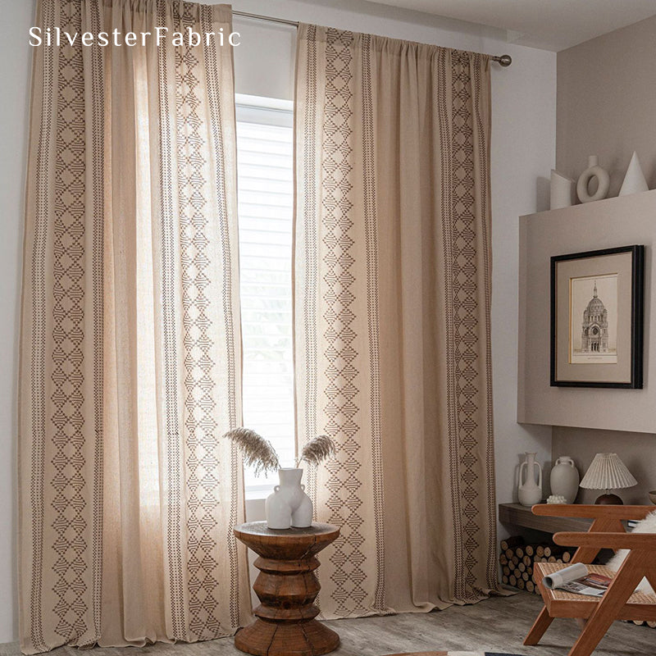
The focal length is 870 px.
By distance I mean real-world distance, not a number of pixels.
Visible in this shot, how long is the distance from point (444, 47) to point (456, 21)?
6.0 inches

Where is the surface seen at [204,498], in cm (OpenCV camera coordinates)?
(-49, 68, 346)

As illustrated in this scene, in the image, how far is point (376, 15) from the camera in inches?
158

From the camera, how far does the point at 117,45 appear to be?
132 inches

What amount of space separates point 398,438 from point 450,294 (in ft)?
2.29

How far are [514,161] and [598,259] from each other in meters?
0.75

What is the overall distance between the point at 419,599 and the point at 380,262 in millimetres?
1504

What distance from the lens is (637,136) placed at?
400cm

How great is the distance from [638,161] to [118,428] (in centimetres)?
250

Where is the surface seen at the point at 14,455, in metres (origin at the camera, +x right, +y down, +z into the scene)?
(-1.17, 0.47, 3.25)

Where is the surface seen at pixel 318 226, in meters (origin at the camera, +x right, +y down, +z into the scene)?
(-0.04, -0.43, 3.74)

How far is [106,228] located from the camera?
3.35 metres

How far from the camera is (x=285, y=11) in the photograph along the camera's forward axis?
379 cm

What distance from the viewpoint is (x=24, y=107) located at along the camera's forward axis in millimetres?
3277

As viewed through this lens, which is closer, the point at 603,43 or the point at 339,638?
the point at 339,638

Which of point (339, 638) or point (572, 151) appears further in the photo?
point (572, 151)

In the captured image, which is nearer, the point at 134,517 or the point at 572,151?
the point at 134,517

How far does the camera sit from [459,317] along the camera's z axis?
13.3 feet

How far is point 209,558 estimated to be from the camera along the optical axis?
136 inches

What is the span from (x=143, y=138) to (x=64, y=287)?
0.66m

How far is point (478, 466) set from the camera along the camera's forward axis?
409cm
